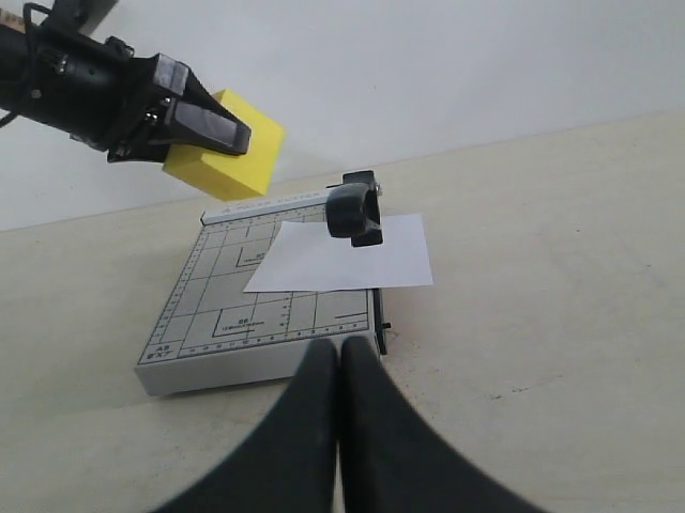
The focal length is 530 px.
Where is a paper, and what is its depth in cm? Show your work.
Location: (305, 259)
Opposite edges: (264, 259), (426, 249)
Apparent size = sqrt((426 - 264)^2 + (259 - 249)^2) = 162 px
Actual size ≈ 14.5 cm
Distance = focal length * actual size / apparent size = 530 * 14.5 / 162 = 47.4 cm
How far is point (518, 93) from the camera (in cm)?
63.2
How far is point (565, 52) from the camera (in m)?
0.604
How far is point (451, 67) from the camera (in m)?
0.617
